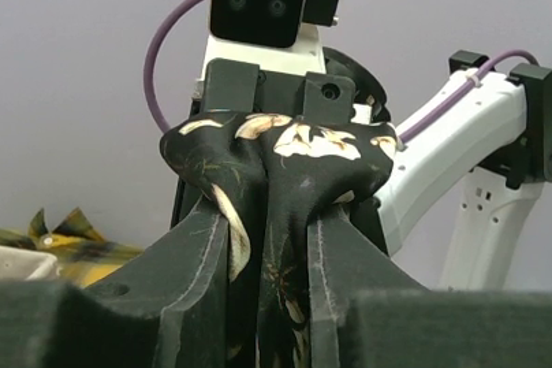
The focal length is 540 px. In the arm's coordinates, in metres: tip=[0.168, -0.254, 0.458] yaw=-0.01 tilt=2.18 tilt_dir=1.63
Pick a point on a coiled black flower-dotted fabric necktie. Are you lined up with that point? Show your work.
Coiled black flower-dotted fabric necktie: pixel (272, 170)
Where the gripper would land if lowered vertically: (278, 188)
Gap right in the image ≈ -0.001 m
Gap up in the image ≈ -0.019 m, ignoring height (the point only appears above the landing spot because of the viewpoint)
Image right, in the arm's axes = (cos(yaw), sin(yaw)) = (cos(-0.01), sin(-0.01)) = (1.000, -0.010)
Image up, in the arm's axes = (-sin(yaw), cos(yaw)) = (0.010, 1.000)
Move = gap right × image right + gap up × image up = -0.001 × (1.000, -0.010) + (-0.019) × (0.010, 1.000) = (-0.001, -0.019) m
Goal = tip + move = (0.168, -0.254) + (-0.001, -0.019) = (0.167, -0.273) m
Distance to move = √((-0.001)² + (-0.019)²) = 0.019 m
Lined up (within 0.02 m)? 0.019 < 0.02, so yes
